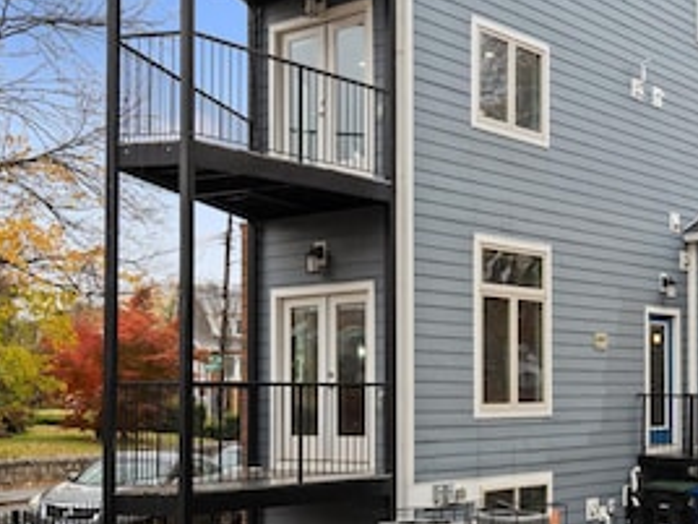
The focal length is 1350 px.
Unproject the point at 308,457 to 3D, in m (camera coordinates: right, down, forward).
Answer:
(-0.43, 2.18, 15.49)

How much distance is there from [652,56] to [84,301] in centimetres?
1401

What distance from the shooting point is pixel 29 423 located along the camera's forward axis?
43767mm

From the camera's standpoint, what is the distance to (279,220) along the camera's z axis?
16.0 meters

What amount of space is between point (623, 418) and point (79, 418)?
89.0 ft

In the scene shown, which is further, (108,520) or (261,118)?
(261,118)

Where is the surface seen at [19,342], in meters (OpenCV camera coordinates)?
(-9.07, 2.19, 39.01)

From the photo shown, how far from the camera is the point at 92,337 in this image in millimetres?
39684

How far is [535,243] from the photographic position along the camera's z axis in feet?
54.4

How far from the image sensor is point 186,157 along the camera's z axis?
12505 mm

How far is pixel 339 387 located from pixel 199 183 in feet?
8.69

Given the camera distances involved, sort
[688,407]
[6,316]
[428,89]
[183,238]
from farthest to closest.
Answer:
[6,316] > [688,407] > [428,89] > [183,238]

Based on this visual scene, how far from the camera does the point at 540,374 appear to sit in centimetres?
1658

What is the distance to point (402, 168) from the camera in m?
14.7

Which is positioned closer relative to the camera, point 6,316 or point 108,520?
point 108,520

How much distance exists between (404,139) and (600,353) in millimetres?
4698

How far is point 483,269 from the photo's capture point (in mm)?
15829

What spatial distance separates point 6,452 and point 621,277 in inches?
811

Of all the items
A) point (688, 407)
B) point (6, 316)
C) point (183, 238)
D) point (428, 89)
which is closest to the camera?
point (183, 238)

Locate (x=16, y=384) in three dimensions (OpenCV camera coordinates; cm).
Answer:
(-868, 318, 3715)

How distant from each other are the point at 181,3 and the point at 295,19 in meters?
3.47

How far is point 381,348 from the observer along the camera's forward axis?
1474 cm

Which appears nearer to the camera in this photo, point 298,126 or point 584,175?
point 298,126
